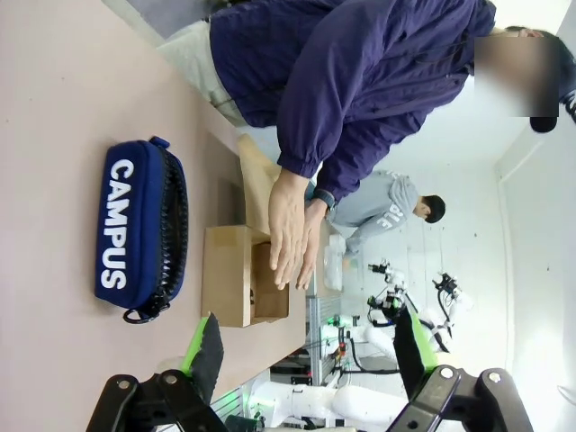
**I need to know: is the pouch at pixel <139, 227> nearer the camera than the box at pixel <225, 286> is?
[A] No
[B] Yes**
B

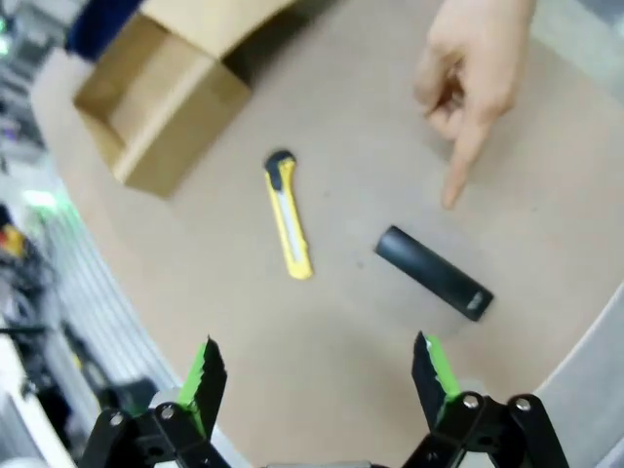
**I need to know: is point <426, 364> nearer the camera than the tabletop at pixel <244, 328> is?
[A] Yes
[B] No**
A

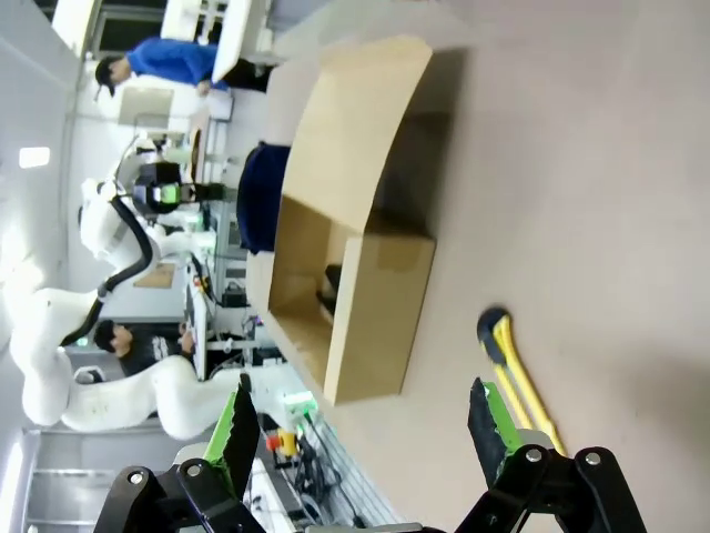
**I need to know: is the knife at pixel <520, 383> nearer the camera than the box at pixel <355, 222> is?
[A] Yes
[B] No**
A

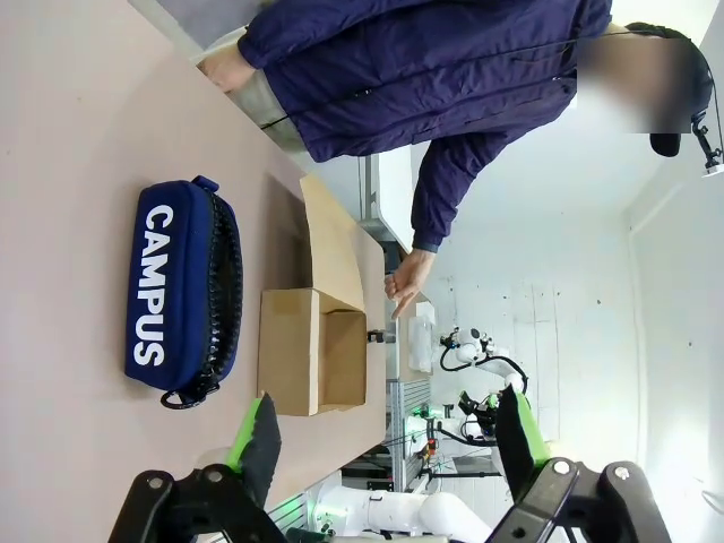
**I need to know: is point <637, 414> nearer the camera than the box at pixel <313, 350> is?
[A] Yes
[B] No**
B

